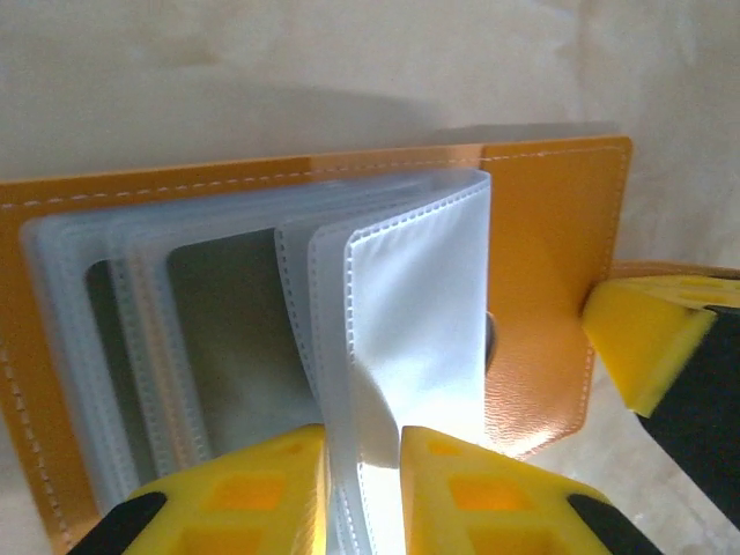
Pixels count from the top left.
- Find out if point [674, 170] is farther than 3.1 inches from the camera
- yes
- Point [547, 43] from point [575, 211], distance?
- around 1.9 inches
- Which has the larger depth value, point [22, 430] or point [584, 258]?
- point [584, 258]
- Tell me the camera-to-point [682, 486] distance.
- around 9.8 inches
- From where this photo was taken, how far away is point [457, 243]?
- around 3.9 inches
